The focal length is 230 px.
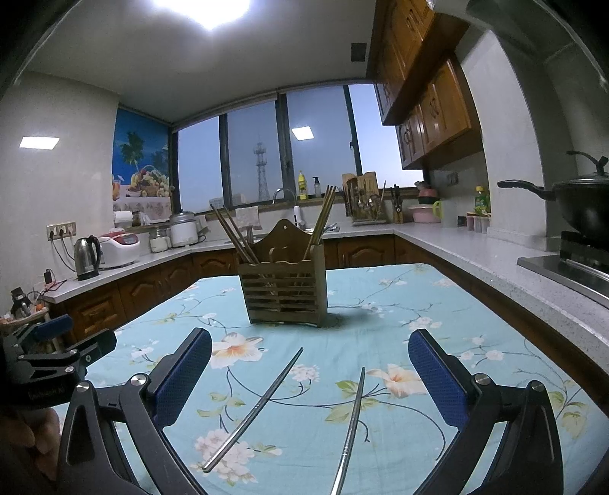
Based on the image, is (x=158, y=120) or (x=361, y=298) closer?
(x=361, y=298)

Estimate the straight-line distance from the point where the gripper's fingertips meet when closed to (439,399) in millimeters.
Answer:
79

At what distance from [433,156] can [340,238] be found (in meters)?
0.867

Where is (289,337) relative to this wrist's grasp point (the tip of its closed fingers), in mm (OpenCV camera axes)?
(-34, 86, 237)

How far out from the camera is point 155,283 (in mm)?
1223

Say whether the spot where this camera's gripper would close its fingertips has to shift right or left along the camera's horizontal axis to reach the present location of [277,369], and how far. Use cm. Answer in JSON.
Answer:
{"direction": "left", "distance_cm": 4.3}

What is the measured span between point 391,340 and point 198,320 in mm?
382

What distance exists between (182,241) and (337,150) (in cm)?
163.7

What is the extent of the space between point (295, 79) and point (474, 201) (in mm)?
1901

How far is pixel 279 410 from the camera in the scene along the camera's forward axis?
208mm

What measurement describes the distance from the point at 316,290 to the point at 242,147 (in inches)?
88.47

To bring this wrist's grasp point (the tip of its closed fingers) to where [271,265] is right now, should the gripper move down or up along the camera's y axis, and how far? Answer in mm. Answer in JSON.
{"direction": "up", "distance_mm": 30}

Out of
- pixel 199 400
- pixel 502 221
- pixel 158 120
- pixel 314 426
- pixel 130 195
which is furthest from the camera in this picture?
pixel 158 120

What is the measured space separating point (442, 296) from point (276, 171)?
202.9 centimetres

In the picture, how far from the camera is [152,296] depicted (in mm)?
1174

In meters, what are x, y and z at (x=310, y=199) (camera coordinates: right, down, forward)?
(0.007, -0.528, 1.951)

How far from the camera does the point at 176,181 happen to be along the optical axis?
2254 mm

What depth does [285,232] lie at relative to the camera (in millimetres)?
446

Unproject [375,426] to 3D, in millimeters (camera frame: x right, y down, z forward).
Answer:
(61, 152, 171)

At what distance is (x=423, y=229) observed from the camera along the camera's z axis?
1.216 metres

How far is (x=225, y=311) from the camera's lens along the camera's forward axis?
0.500 m

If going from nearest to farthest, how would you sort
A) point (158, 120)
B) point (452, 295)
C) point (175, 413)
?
point (175, 413)
point (452, 295)
point (158, 120)

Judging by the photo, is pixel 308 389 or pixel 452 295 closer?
pixel 308 389

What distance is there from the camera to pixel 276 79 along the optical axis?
1.734m

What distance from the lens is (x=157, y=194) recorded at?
6.620ft

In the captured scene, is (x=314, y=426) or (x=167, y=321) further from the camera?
(x=167, y=321)

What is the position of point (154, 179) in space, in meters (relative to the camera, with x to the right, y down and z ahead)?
(-1.615, -0.849, 1.943)
